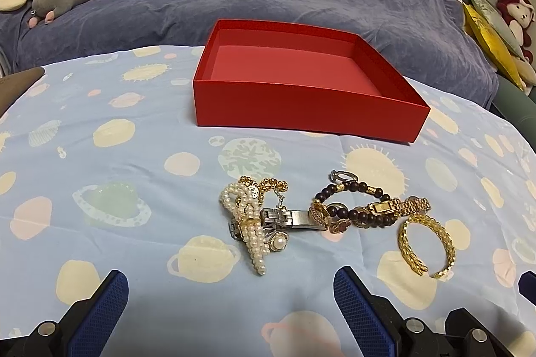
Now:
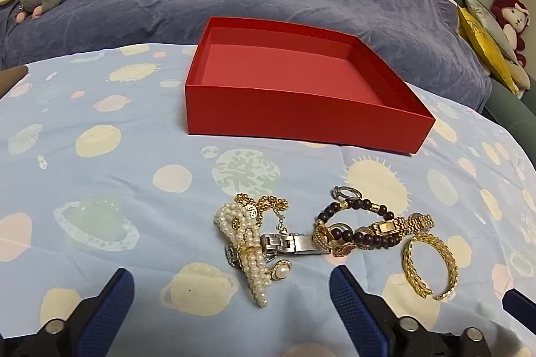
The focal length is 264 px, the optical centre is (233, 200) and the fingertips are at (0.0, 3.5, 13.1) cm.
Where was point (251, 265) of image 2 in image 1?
[250, 234]
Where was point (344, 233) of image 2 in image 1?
[339, 211]
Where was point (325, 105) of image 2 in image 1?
[326, 98]
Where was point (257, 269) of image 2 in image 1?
[256, 237]
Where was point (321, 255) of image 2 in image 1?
[318, 230]
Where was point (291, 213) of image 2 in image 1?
[290, 194]
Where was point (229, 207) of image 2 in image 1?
[232, 186]
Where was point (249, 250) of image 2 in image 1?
[249, 221]
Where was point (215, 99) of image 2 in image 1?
[221, 94]
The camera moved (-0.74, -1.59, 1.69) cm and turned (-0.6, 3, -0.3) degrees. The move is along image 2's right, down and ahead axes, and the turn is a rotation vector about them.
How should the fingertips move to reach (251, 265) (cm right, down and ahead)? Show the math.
Match in image 1: (250, 234)
Lens distortion: small
Without the rotation = (250, 234) rotated by (0.6, -3, 0.3) degrees = (236, 231)
Parallax in y = 231 - 265 = -34 px
Pixels from centre = 231 - 200 = 31 px
Depth = (focal length * move down - pixels from centre * move ahead) / parallax = (264 * (-1.59) - 31 * 1.69) / (-34) = (-419.76 - 52.39) / (-34) = -472.15 / (-34) = 13.9 cm
Right of the camera = (x - centre x) * depth / focal length = (251 - 233) * 13.9 / 264 = 0.9 cm
Down from the camera = (y - centre y) * depth / focal length = (265 - 200) * 13.9 / 264 = 3.4 cm
Offset = (right, down, depth) - fingertips = (0.9, 3.4, 13.9) - (0.0, 3.5, 13.1) = (0.9, -0.1, 0.8) cm
Between the fingers? maybe
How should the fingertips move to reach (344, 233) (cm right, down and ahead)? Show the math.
Match in image 1: (339, 211)
Lens distortion: too large to triangulate
Estimated depth ~ 16.1 cm
Right of the camera ~ 7.3 cm
Down from the camera ~ 2.2 cm
Offset = (right, down, depth) - fingertips = (7.3, 2.2, 16.1) - (0.0, 3.5, 13.1) = (7.3, -1.3, 3.0) cm
Between the fingers? no
